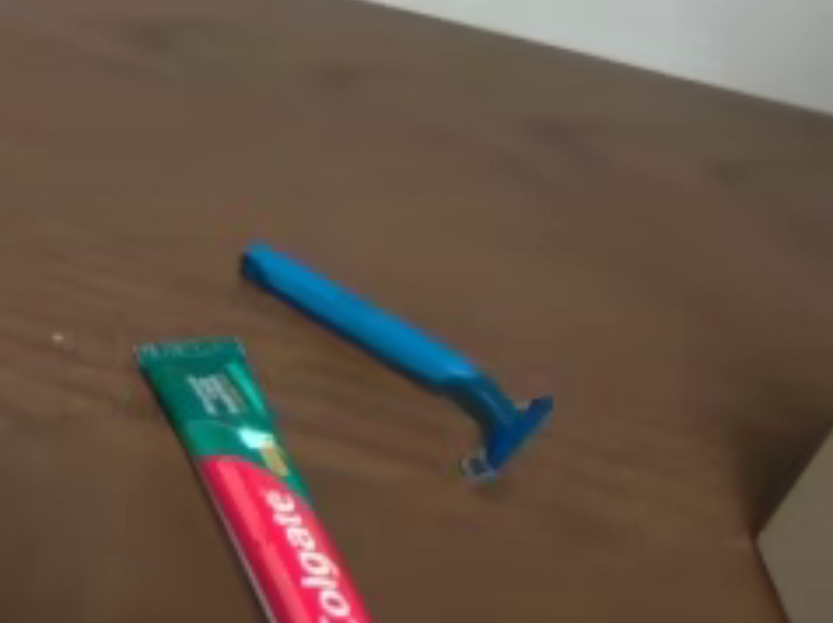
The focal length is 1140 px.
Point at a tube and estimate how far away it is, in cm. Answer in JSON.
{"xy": [197, 369], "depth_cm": 33.5}
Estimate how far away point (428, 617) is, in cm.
29.7
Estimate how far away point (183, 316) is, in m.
0.371
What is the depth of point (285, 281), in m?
0.384
